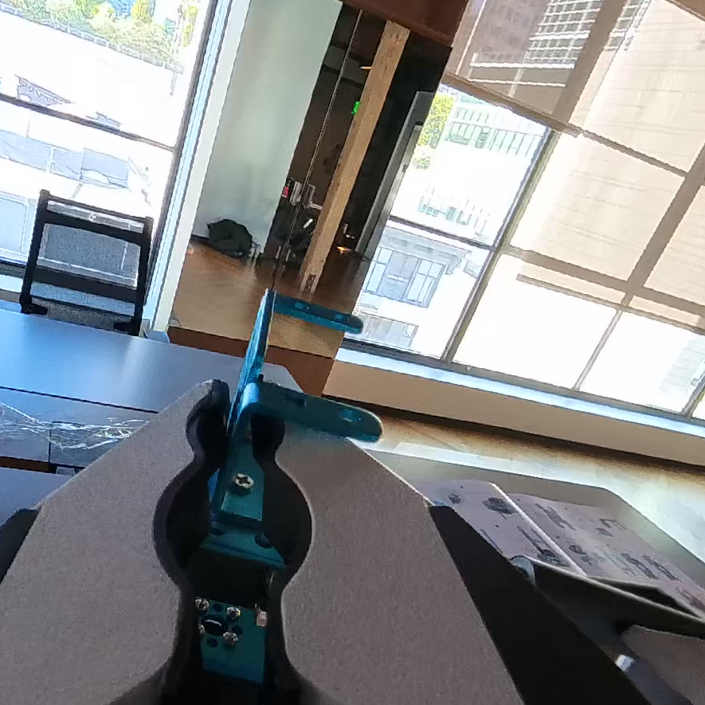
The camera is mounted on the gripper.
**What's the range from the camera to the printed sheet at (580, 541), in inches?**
36.4

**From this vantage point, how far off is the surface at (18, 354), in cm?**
173.1

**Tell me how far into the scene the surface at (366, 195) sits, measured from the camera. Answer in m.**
3.386

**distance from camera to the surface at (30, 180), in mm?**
3298

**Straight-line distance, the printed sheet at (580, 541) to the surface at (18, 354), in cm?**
153.0

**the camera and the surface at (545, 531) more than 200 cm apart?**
no

